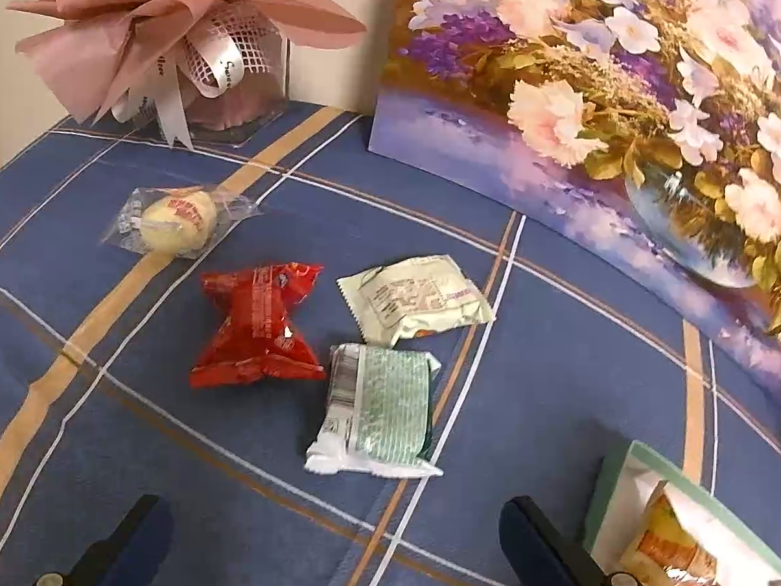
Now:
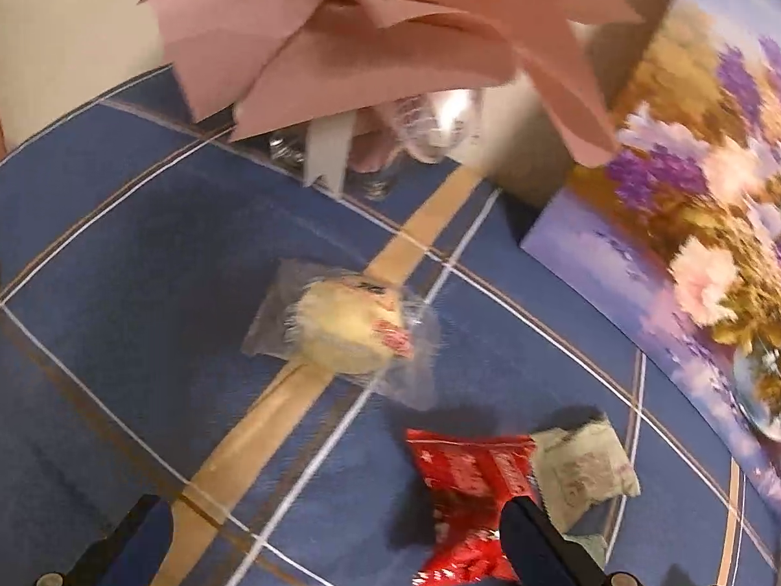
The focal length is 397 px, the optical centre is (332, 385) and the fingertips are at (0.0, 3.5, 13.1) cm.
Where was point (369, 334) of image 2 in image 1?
[173, 213]
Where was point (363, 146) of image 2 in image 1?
[213, 111]
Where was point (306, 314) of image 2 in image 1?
[134, 213]
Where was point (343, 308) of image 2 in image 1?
[155, 202]
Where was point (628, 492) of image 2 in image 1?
[476, 318]
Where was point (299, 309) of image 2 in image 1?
[129, 212]
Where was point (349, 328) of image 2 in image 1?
[160, 213]
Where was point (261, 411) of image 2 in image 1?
[117, 290]
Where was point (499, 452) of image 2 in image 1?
[265, 268]
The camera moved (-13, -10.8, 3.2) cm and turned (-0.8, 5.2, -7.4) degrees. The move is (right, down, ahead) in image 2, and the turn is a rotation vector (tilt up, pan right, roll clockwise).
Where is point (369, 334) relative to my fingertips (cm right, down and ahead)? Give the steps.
Match in image 1: (173, 213)
Lens distortion: too large to triangulate
Depth: about 19.0 cm
Right of the camera = (x - centre x) * depth / focal length = (369 - 332) * 19.0 / 397 = 1.8 cm
Down from the camera = (y - centre y) * depth / focal length = (334 - 385) * 19.0 / 397 = -2.4 cm
From the fingertips = (right, down, depth) - fingertips = (1.8, -2.4, 19.0) - (0.0, 3.5, 13.1) = (1.8, -5.9, 5.9) cm
Between the fingers? no
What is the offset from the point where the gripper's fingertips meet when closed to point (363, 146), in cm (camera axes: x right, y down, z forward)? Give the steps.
Match in image 1: (213, 111)
Lens distortion: too large to triangulate
Depth: about 26.1 cm
Right of the camera: about 2.4 cm
Down from the camera: about -18.1 cm
From the fingertips = (right, down, depth) - fingertips = (2.4, -18.1, 26.1) - (0.0, 3.5, 13.1) = (2.4, -21.6, 13.0) cm
Between the fingers? no
